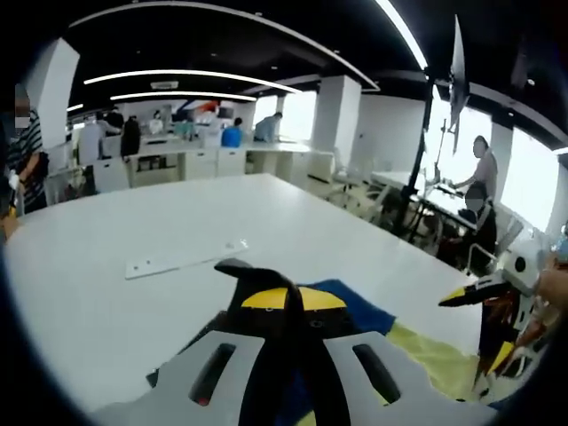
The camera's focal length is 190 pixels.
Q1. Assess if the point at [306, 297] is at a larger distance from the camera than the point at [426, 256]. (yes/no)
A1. no

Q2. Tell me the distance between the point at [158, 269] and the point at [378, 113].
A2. 475.0 cm

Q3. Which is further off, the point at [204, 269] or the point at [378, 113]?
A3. the point at [378, 113]

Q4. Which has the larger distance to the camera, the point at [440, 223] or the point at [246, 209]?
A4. the point at [440, 223]

